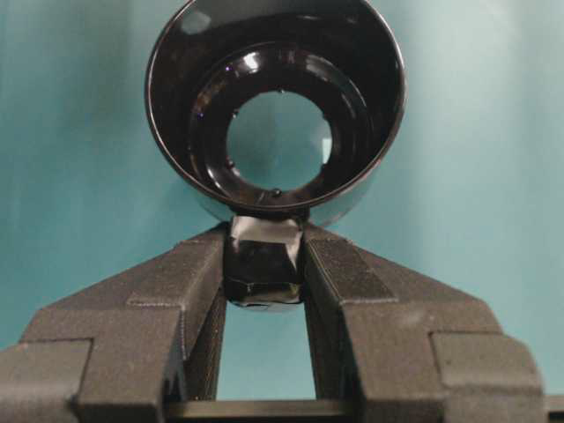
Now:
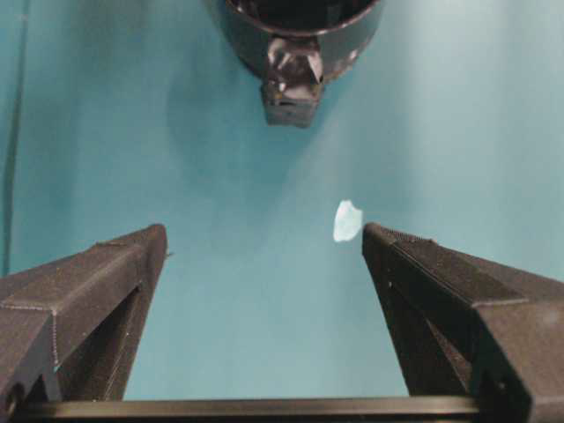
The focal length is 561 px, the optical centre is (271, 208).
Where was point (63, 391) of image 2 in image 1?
on the gripper
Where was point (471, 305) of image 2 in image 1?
on the gripper
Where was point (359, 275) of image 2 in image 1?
out of view
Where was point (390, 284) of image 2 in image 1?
on the gripper
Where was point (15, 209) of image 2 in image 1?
out of view
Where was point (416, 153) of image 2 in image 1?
hidden
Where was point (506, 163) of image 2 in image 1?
[530, 310]
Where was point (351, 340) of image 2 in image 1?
out of view
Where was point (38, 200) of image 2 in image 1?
out of view
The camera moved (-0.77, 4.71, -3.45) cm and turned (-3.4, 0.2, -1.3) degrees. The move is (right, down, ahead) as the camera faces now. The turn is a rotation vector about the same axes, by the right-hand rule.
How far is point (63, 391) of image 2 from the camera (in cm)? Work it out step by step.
Same point in image 1: it moves with the camera, so can't triangulate
Estimated depth ≈ 11.7 cm
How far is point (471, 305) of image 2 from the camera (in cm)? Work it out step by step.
Same point in image 1: it moves with the camera, so can't triangulate
Estimated depth ≈ 9.9 cm
